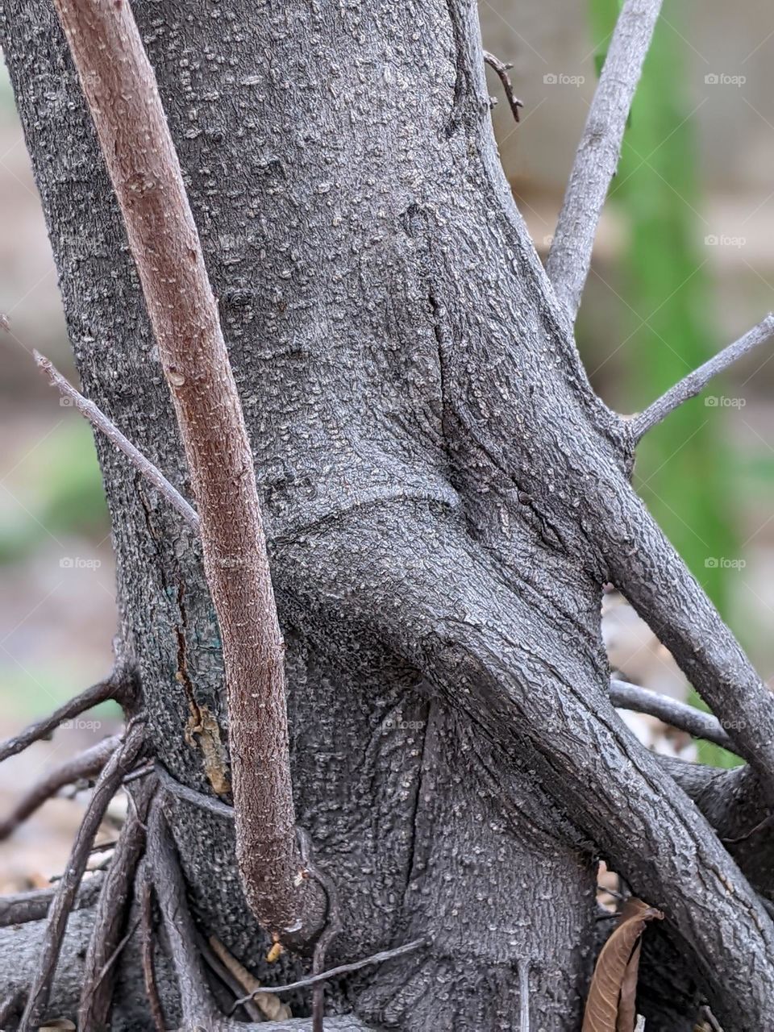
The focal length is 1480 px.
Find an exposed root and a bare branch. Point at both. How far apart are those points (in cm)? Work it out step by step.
Exposed root: at (177, 924), depth ≈ 53.6 cm
Bare branch: at (341, 970), depth ≈ 49.0 cm
Difference across the image ≈ 6.0 cm
Depth difference = 53.6 - 49.0 = 4.6 cm
Total distance = √(difference across the image² + depth difference²) = √(6.0² + 4.6²) = 7.6 cm
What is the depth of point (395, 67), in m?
0.47
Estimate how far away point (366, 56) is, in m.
0.47
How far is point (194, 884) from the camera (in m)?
0.54
